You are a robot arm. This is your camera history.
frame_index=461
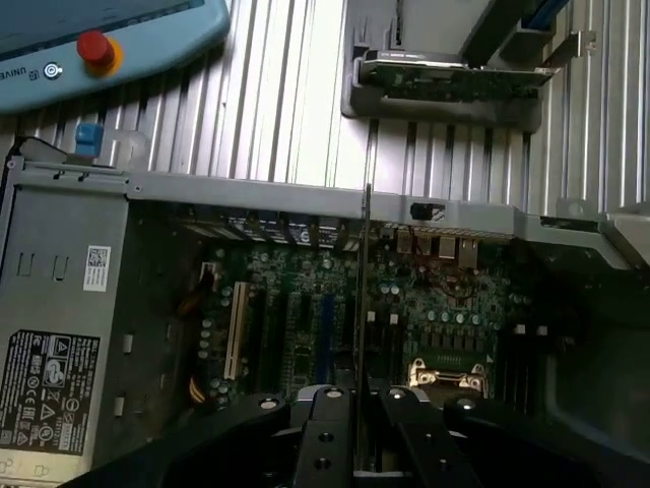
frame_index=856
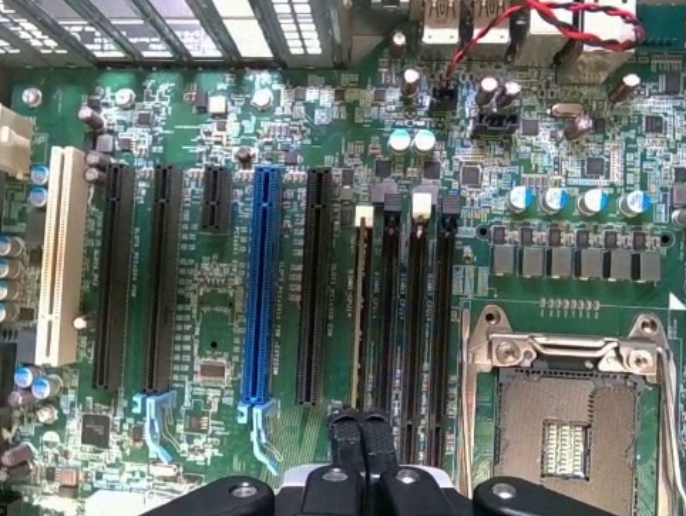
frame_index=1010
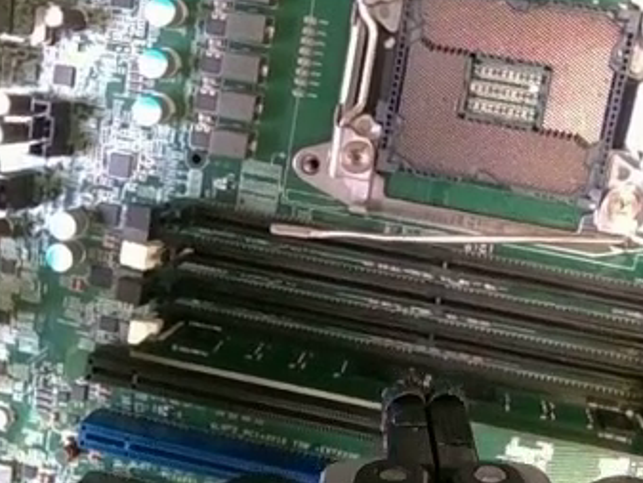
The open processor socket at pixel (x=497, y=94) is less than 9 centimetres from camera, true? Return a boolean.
false
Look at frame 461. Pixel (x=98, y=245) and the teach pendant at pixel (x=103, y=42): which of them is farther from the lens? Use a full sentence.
Of pixel (x=98, y=245) and the teach pendant at pixel (x=103, y=42), the more distant from the viewpoint is the teach pendant at pixel (x=103, y=42).
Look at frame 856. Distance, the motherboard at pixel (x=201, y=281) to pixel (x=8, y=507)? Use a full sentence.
A straight line from the motherboard at pixel (x=201, y=281) to pixel (x=8, y=507) would be 11.8 centimetres long.
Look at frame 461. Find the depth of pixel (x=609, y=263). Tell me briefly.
Along the camera's viewing axis, pixel (x=609, y=263) is 24.5 centimetres out.
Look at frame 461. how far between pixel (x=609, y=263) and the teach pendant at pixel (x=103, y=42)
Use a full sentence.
Pixel (x=609, y=263) and the teach pendant at pixel (x=103, y=42) sit about 44.1 centimetres from each other.
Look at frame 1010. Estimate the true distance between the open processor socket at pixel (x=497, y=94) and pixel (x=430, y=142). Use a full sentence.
The actual distance between the open processor socket at pixel (x=497, y=94) and pixel (x=430, y=142) is close to 2.1 centimetres.
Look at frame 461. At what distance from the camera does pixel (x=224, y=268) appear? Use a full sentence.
From the look of it, pixel (x=224, y=268) is 37.3 centimetres from the camera.
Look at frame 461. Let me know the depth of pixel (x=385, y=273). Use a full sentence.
The estimated depth of pixel (x=385, y=273) from the camera is 37.5 centimetres.
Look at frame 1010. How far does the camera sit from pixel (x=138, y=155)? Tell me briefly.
In camera coordinates, pixel (x=138, y=155) has a depth of 21.2 centimetres.
